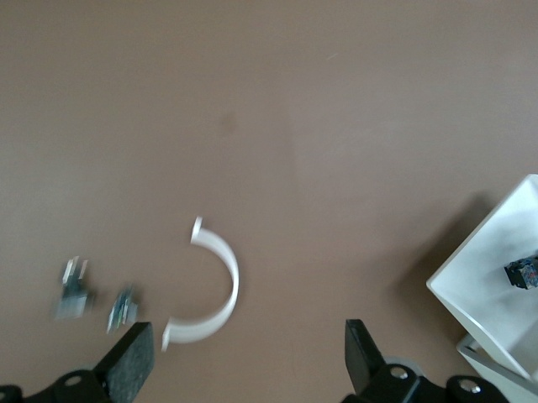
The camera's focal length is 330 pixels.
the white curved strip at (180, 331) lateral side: left
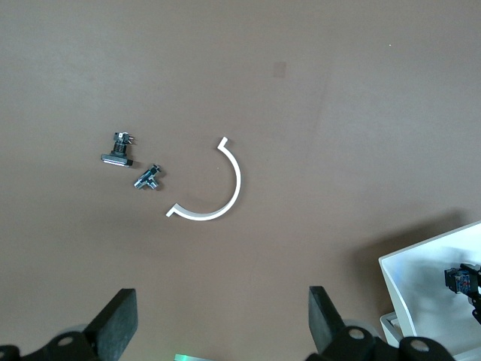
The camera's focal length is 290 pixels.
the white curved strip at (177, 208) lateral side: left
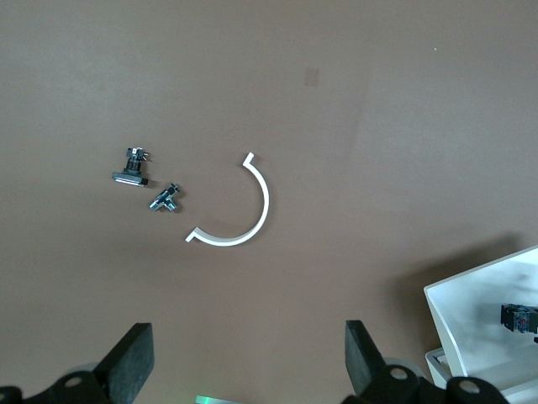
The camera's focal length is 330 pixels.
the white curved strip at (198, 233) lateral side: left
